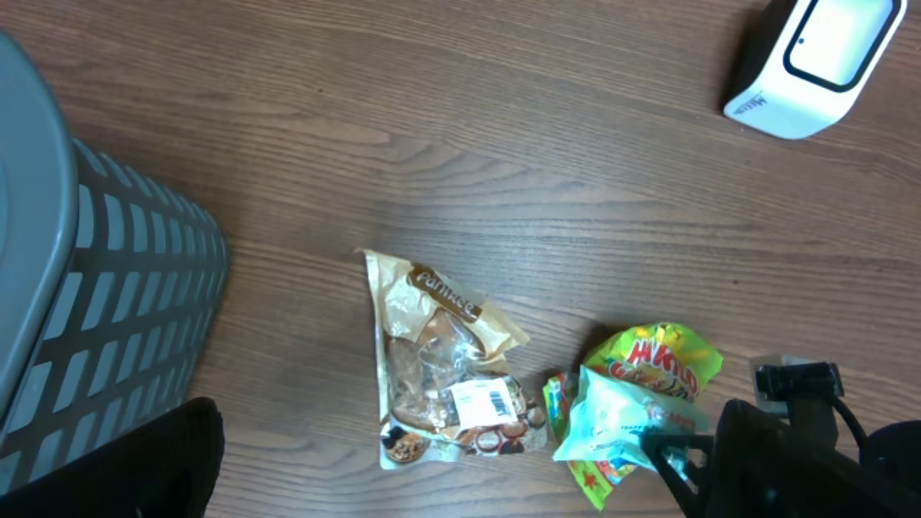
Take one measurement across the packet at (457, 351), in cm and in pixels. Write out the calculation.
Actual span ≈ 12.4 cm
Edge pixels: (377, 359), (513, 347)
Span in the image = √((513 - 377)² + (359 - 347)²) = 137 px
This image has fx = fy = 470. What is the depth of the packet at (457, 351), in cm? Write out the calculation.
Depth = focal length × actual span / span in the image = 470 × 12.4 / 137 = 42.5 cm
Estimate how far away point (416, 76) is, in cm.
42.9
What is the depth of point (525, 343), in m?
0.436
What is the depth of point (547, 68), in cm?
44.1
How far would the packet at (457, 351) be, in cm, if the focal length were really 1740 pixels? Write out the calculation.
Depth = focal length × actual span / span in the image = 1740 × 12.4 / 137 = 157.5 cm
